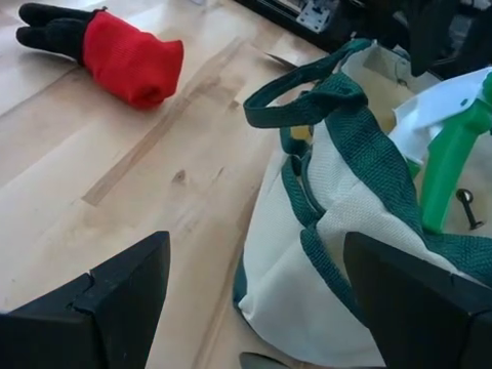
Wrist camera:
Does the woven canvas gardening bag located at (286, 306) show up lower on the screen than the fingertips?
Yes.
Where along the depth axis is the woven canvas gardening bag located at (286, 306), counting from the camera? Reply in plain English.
Roughly 17.6 cm from the viewpoint.
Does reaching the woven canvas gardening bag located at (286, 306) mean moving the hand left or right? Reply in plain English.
Right!
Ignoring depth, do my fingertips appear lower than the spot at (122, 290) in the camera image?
No.
